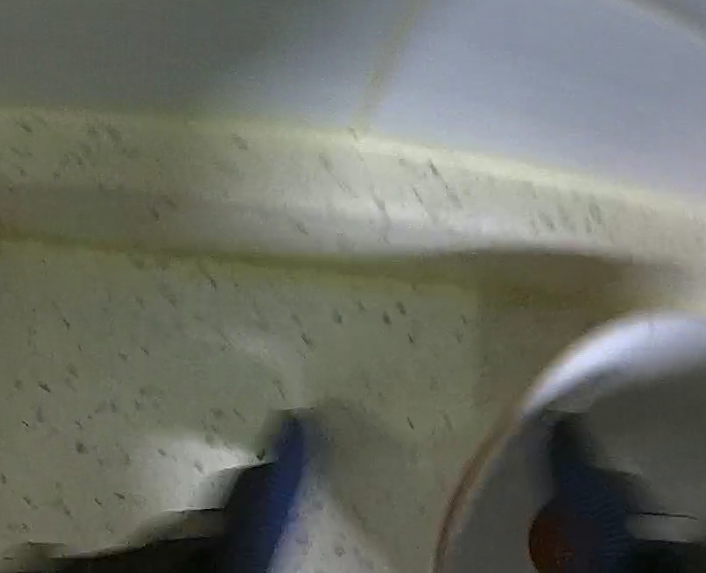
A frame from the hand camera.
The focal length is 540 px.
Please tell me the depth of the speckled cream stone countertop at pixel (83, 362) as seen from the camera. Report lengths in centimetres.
11.1 cm from the camera.

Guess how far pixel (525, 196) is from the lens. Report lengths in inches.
Its depth is about 4.3 in.

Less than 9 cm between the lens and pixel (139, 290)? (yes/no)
no

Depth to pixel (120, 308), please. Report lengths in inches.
The depth is 4.6 in.

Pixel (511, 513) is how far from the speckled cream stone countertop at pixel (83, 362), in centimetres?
I get 10.4 cm.

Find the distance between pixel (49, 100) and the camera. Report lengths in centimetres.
Its depth is about 8.8 cm.

